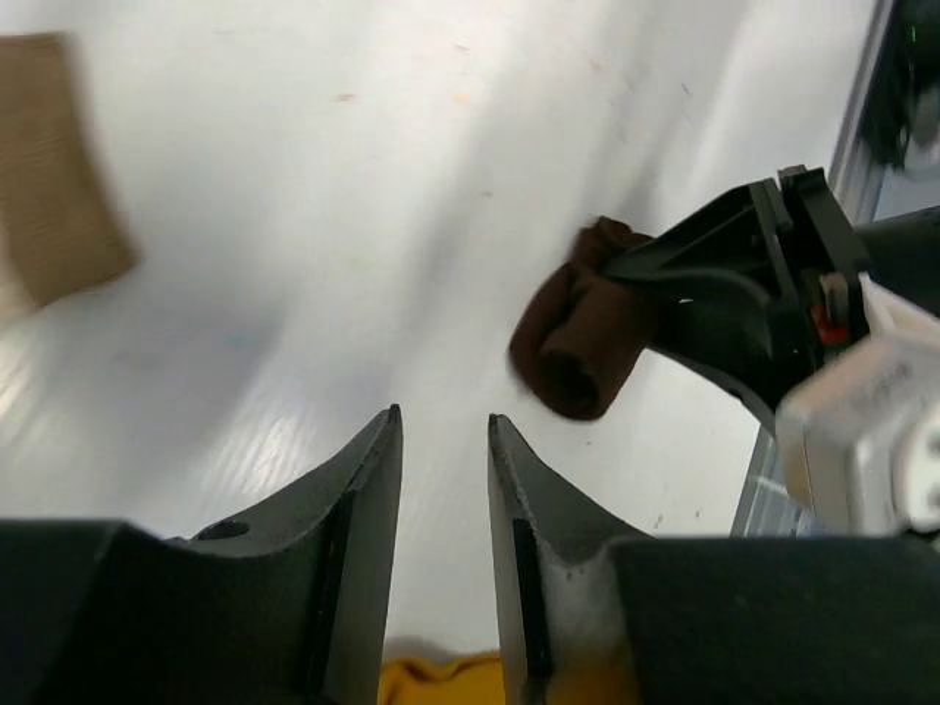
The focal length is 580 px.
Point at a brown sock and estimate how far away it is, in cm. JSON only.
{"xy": [582, 334], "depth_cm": 25.1}
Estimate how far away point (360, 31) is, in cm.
22.6
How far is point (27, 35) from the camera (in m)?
0.16
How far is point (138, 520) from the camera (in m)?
0.19
